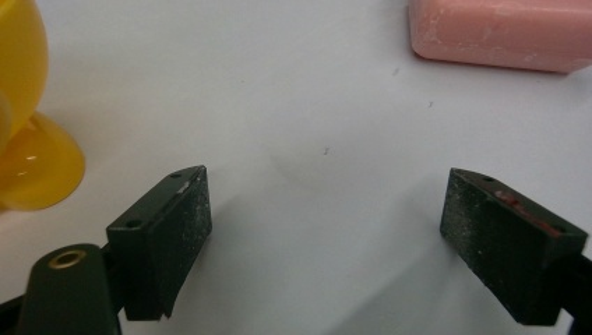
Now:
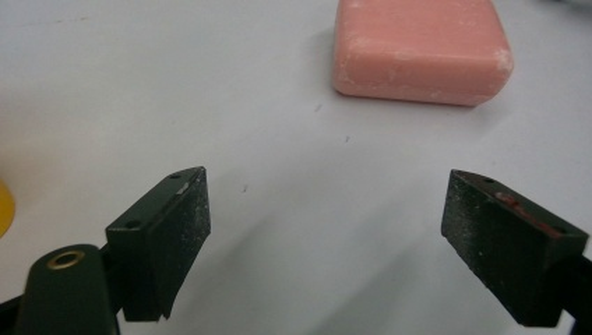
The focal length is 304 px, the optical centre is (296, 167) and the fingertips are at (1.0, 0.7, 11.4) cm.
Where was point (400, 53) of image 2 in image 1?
[502, 6]
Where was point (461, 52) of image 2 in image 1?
[571, 6]
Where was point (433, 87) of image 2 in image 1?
[530, 48]
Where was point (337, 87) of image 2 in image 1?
[417, 49]
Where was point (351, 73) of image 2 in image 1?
[440, 31]
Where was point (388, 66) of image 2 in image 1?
[486, 22]
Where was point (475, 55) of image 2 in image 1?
[588, 9]
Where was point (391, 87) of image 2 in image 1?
[482, 48]
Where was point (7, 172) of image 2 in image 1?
[74, 127]
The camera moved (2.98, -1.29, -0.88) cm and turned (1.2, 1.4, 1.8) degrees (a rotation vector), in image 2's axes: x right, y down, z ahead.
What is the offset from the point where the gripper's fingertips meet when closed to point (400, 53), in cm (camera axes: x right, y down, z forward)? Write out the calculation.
In image 1: (502, 6)
Lens distortion: small
Corrected for the turn = (502, 6) rotated by (-1.2, -1.4, -1.8) degrees = (484, 10)
Disparity in x = 484 - 400 = 84 px
Pixels from centre = 484 - 296 = 188 px
Depth = (focal length × move right - pixels from centre × move ahead) / disparity = (304 × 2.98 - 188 × (-0.88)) / 84 = (905.92 - (-165.44)) / 84 = 1071.36 / 84 = 12.8 cm
Right of the camera = (x - centre x) × depth / focal length = (400 - 296) × 12.8 / 304 = 4.4 cm
Down from the camera = (y - centre y) × depth / focal length = (53 - 167) × 12.8 / 304 = -4.8 cm
From the fingertips = (right, down, depth) - fingertips = (4.4, -4.8, 12.8) - (1.0, 0.7, 11.4) = (3.4, -5.5, 1.4) cm
Between the fingers? no
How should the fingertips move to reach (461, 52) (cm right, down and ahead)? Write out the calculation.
In image 1: (571, 6)
Lens distortion: small
Corrected for the turn = (571, 6) rotated by (-1.2, -1.4, -1.8) degrees = (550, 9)
Disparity in x = 550 - 461 = 89 px
Pixels from centre = 550 - 296 = 254 px
Depth = (focal length × move right - pixels from centre × move ahead) / disparity = (304 × 2.98 - 254 × (-0.88)) / 89 = (905.92 - (-223.52)) / 89 = 1129.44 / 89 = 12.7 cm
Right of the camera = (x - centre x) × depth / focal length = (461 - 296) × 12.7 / 304 = 6.9 cm
Down from the camera = (y - centre y) × depth / focal length = (52 - 167) × 12.7 / 304 = -4.8 cm
From the fingertips = (right, down, depth) - fingertips = (6.9, -4.8, 12.7) - (1.0, 0.7, 11.4) = (5.9, -5.5, 1.3) cm
Between the fingers? no
